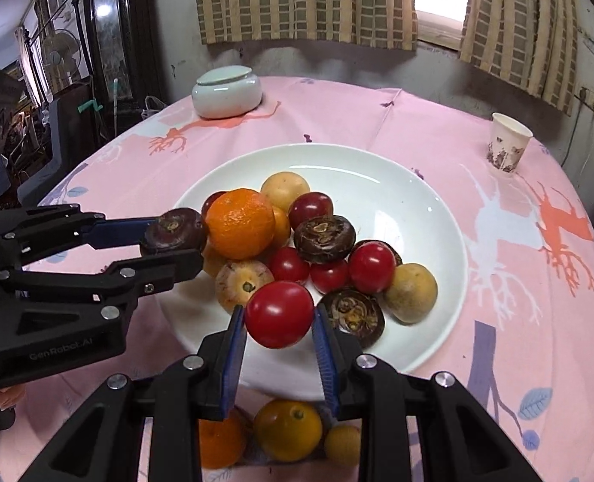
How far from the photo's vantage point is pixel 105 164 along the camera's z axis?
35.2cm

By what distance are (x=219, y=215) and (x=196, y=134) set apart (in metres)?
0.317

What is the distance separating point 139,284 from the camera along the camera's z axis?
0.100 m

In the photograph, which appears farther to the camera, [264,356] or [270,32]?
[270,32]

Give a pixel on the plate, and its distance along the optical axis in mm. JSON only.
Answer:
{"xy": [413, 205], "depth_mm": 238}

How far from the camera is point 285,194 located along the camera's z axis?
0.231 meters

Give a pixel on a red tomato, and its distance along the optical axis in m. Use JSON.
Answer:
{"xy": [279, 313], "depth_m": 0.105}

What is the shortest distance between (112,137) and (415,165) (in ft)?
5.803

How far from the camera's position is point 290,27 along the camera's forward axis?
794 mm

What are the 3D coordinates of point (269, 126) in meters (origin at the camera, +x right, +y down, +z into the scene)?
(-0.043, -0.185, 0.396)

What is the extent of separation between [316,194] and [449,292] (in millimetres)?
129

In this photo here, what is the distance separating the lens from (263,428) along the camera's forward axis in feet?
0.359

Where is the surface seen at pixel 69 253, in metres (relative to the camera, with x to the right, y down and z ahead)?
(-0.275, 0.014, 0.233)

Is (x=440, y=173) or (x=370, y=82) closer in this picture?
(x=440, y=173)

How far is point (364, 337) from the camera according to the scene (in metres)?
0.149

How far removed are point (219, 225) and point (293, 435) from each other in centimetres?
12.8

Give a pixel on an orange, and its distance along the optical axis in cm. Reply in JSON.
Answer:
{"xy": [240, 222], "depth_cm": 15.7}

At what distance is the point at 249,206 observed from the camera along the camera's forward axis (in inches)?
6.29

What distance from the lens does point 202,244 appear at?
14.7 centimetres

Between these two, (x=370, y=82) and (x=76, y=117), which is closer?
(x=370, y=82)

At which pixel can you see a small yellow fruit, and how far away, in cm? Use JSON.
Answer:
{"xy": [342, 444], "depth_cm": 11.2}
